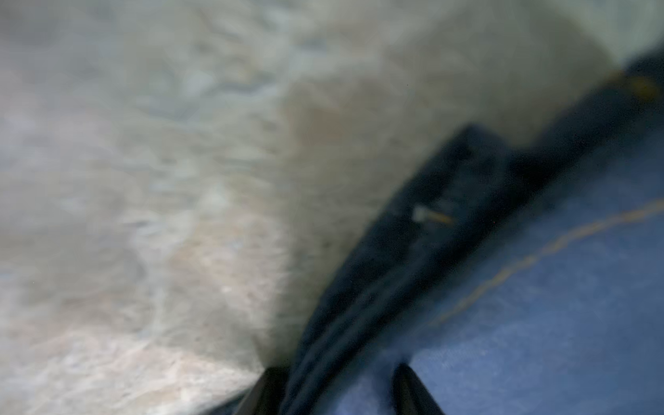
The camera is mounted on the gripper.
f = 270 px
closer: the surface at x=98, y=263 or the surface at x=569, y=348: The surface at x=98, y=263
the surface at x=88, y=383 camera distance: 7.7 centimetres
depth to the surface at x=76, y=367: 7.1 centimetres
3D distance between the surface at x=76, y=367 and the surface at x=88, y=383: 1.1 centimetres
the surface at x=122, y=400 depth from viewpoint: 8.6 centimetres
